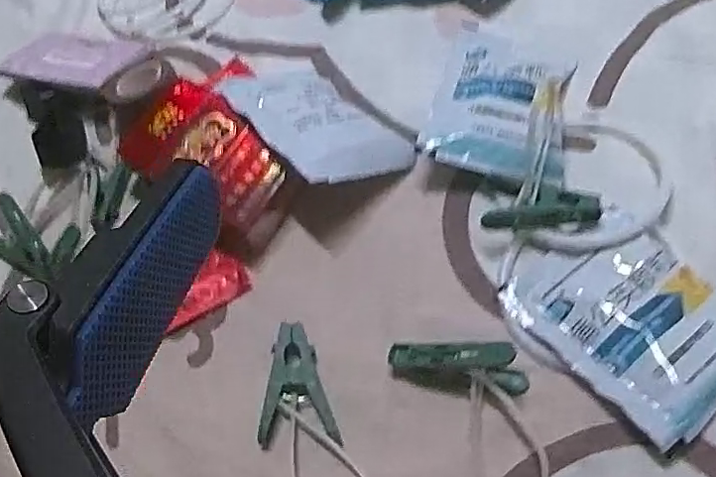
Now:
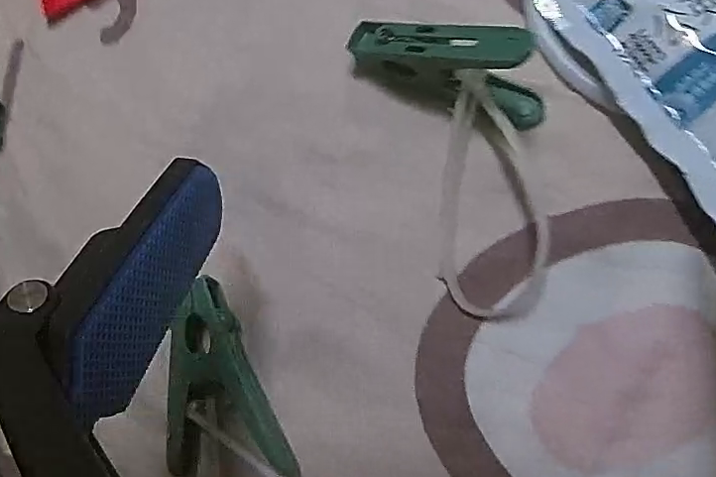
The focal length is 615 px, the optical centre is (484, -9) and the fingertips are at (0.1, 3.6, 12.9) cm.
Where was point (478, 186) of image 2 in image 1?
[493, 435]
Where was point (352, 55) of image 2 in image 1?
[391, 365]
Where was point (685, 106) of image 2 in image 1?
[619, 362]
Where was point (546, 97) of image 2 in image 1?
[528, 373]
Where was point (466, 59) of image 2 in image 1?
[472, 364]
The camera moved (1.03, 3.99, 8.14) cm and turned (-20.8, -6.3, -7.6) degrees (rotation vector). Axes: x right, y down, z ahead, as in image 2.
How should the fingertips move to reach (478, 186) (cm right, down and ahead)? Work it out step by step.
Same point in image 1: (493, 435)
Lens distortion: too large to triangulate
Estimated depth ≈ 14.5 cm
Right of the camera ≈ -0.2 cm
Down from the camera ≈ 4.8 cm
From the fingertips = (right, down, depth) - fingertips = (-0.2, 4.8, 14.5) - (0.1, 3.6, 12.9) = (-0.3, 1.2, 1.6) cm
Between the fingers? maybe
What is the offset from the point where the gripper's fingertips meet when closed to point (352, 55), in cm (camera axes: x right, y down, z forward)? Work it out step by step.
Same point in image 1: (391, 365)
Lens distortion: too large to triangulate
Estimated depth ≈ 15.6 cm
Right of the camera = (x - centre x) · depth / focal length = (352 - 484) · 15.6 / 615 = -3.3 cm
Down from the camera = (y - centre y) · depth / focal length = (55 - (-9)) · 15.6 / 615 = 1.6 cm
From the fingertips = (right, down, depth) - fingertips = (-3.3, 1.6, 15.6) - (0.1, 3.6, 12.9) = (-3.4, -2.0, 2.7) cm
Between the fingers? no
